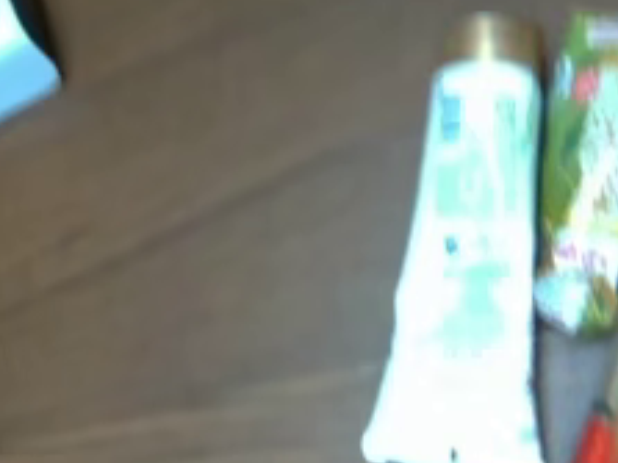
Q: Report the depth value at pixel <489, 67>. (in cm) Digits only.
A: 44.3
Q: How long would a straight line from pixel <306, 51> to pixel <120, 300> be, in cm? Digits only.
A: 17.7
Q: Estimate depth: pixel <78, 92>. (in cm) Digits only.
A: 56.3
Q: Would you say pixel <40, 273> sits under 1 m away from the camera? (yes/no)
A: yes
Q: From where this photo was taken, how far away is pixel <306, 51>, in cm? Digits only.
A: 52.4
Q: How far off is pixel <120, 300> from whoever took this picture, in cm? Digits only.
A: 51.7
